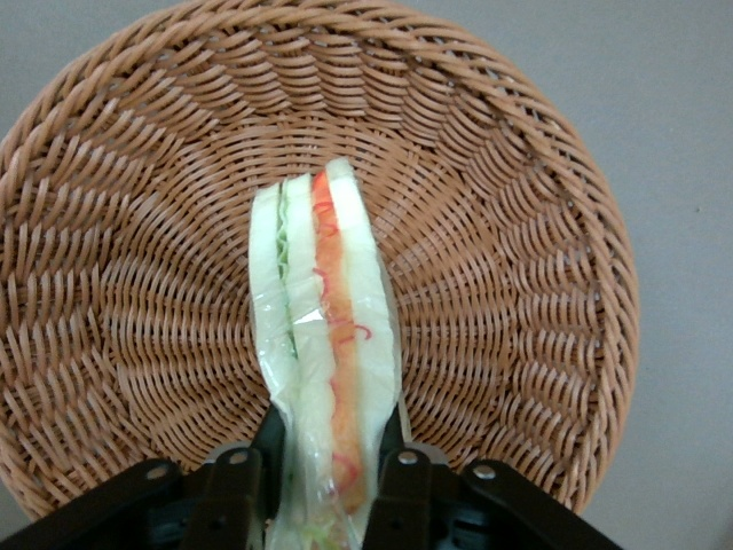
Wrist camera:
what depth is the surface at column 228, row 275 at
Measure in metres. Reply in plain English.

The camera is 0.229 m from the surface at column 228, row 275.

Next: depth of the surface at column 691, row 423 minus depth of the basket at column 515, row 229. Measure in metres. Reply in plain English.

The surface at column 691, row 423 is farther by 0.038 m.

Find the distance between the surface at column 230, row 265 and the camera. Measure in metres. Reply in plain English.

0.229 m.

